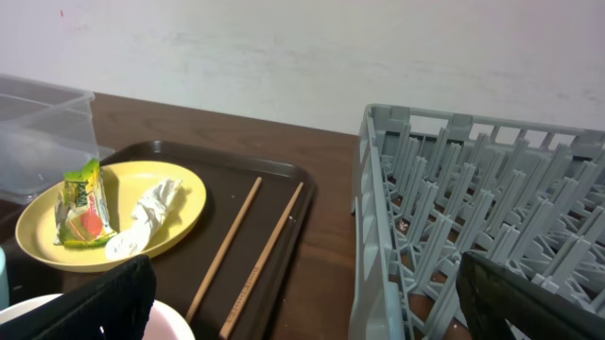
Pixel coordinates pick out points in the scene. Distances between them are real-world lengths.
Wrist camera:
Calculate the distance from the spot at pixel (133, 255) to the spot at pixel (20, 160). Straight line: 0.204 m.
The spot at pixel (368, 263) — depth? The depth is 0.244 m.
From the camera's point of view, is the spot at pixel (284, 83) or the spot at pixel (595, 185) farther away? I think the spot at pixel (284, 83).
